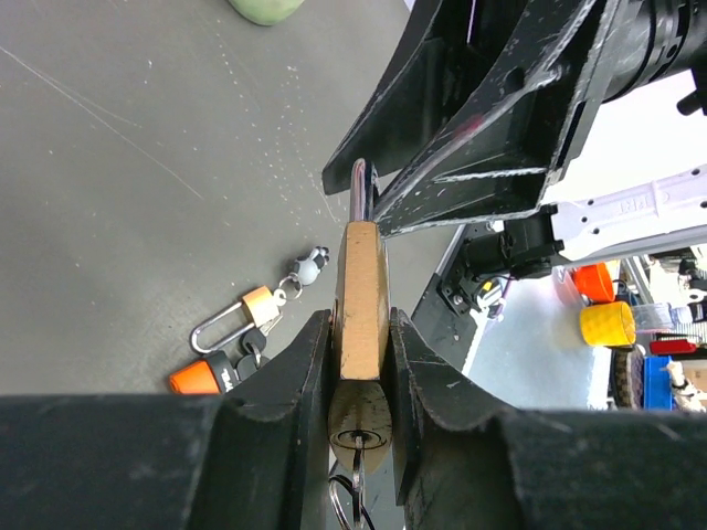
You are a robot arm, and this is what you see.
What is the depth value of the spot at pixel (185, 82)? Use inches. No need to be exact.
15 in
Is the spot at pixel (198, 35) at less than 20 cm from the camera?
no
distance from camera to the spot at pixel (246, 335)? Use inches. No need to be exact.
15 in
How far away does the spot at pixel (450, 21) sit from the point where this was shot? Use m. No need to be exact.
0.18 m
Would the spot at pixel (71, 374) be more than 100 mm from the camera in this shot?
yes
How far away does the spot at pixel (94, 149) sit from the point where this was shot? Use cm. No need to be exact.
32 cm
